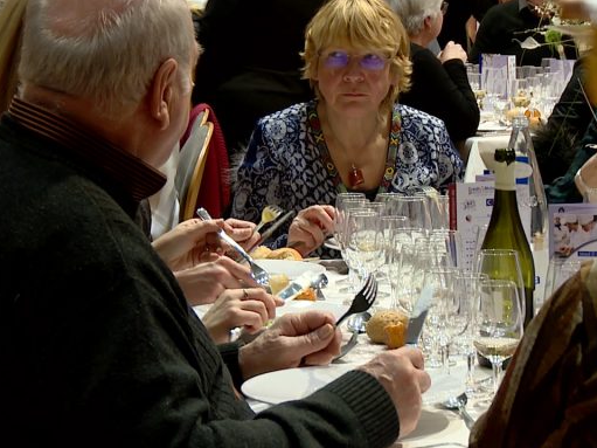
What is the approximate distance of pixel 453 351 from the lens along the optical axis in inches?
89.8

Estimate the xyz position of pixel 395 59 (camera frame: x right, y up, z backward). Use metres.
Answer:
(0.30, 0.51, -3.88)

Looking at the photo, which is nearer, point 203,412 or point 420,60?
point 203,412

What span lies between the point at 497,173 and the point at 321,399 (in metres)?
0.95

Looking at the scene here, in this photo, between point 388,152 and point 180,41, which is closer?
point 180,41

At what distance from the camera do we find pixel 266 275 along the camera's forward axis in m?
2.95

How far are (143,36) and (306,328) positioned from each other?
67cm

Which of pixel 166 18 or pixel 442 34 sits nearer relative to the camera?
pixel 166 18

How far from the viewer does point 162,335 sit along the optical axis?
5.45ft

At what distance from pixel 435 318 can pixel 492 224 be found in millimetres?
548

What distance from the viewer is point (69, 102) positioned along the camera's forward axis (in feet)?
5.95

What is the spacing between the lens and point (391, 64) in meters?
3.89

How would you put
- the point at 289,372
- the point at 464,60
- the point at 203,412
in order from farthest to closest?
1. the point at 464,60
2. the point at 289,372
3. the point at 203,412

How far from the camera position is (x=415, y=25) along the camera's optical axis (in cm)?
643

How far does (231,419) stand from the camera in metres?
1.79

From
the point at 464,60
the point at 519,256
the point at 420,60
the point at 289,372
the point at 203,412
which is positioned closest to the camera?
the point at 203,412

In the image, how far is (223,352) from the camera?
2280 mm

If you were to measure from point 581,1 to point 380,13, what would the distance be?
0.69 meters

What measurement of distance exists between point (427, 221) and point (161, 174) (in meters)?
1.16

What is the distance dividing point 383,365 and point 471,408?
205 millimetres

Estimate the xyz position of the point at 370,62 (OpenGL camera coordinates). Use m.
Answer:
(0.22, 0.49, -3.81)

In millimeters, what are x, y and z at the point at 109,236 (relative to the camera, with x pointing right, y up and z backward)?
(-250, -17, -1675)

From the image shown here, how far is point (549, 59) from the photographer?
6.95 meters
